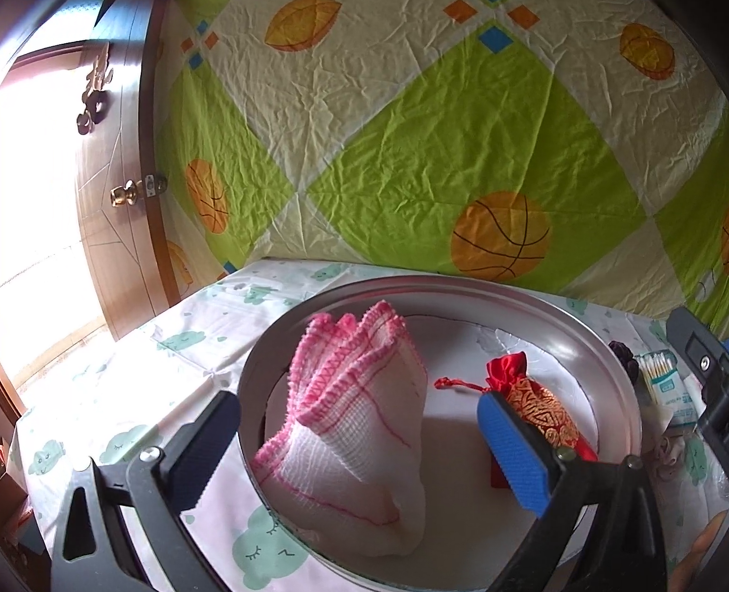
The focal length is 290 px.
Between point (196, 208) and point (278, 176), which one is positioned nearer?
point (278, 176)

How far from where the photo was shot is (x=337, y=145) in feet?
1.246

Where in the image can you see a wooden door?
[120,217]

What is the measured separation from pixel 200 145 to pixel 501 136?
1.781 feet

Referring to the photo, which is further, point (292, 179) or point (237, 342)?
point (292, 179)

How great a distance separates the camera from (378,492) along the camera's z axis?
10.3cm

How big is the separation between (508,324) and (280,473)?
0.841ft

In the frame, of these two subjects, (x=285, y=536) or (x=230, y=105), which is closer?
(x=285, y=536)

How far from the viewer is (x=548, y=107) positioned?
249 mm

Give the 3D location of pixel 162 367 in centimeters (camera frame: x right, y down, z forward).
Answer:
(-21.9, 7.5, 24.6)

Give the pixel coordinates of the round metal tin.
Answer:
[614, 366]

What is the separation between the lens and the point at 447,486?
0.141 m

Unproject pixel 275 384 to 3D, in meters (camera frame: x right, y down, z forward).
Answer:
(-0.070, 0.069, 0.208)

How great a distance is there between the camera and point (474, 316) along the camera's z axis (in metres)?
0.290

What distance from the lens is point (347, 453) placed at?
0.315 ft

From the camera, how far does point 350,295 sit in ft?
0.891

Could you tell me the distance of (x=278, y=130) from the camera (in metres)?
0.397

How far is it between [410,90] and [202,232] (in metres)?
0.538

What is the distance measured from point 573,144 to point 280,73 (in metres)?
0.448

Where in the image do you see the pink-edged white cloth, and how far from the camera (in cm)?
(353, 427), 10.0 cm
